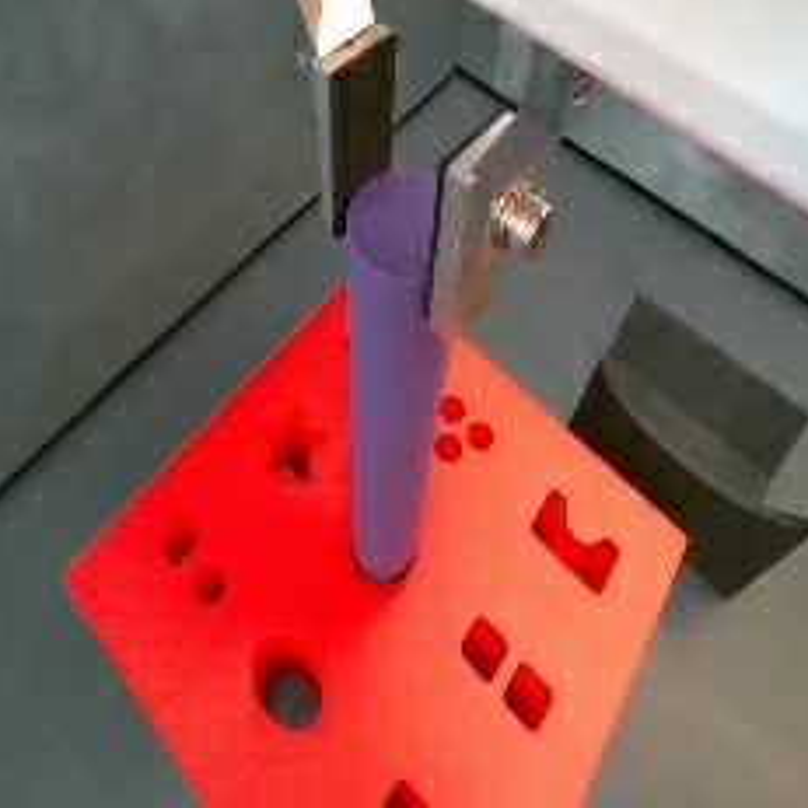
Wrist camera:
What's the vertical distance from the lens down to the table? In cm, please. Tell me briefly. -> It's 31.4 cm up.
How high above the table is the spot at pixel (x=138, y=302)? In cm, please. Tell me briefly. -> Its height is 2.2 cm.
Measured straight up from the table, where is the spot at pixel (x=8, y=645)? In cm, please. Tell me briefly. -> Its height is 0.0 cm.
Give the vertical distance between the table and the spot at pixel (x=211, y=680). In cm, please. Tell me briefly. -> Its height is 4.9 cm.
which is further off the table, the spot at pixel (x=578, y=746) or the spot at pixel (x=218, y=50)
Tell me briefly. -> It's the spot at pixel (x=218, y=50).
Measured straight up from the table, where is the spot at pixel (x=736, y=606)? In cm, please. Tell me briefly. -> It's 0.0 cm up.
